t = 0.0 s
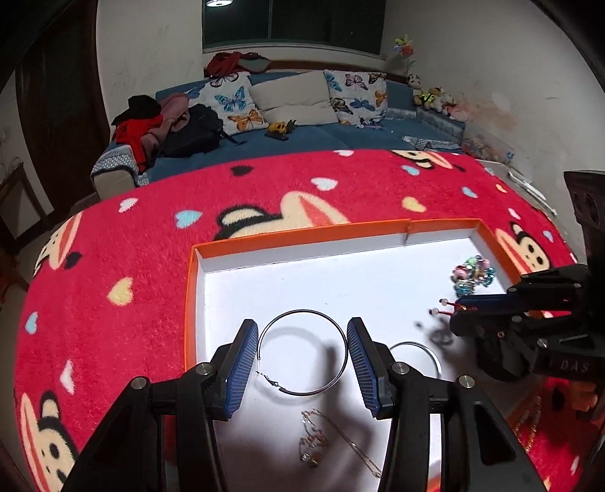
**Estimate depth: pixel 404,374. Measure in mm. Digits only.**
72

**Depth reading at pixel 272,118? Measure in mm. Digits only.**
1292

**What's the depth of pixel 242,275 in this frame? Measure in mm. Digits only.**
176

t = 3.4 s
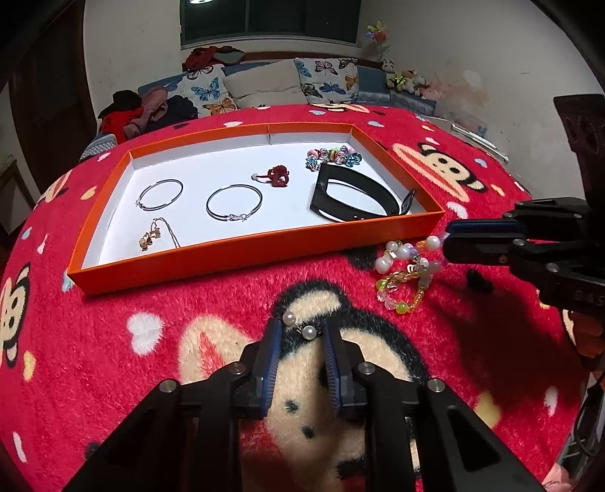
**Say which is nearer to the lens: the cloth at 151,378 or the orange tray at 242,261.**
cloth

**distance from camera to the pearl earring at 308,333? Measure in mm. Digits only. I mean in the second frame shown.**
128

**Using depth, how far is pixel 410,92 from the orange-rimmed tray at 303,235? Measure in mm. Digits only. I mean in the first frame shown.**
2389

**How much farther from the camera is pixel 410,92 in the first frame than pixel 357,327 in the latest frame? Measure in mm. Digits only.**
1469

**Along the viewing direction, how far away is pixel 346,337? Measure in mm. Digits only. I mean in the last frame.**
127

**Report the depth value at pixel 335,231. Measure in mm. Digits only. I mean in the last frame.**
146

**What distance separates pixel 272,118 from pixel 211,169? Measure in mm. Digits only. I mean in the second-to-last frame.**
1292

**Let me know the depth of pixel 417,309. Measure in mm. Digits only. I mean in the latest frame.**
141

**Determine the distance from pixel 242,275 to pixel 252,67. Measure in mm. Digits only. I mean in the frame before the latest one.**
1762

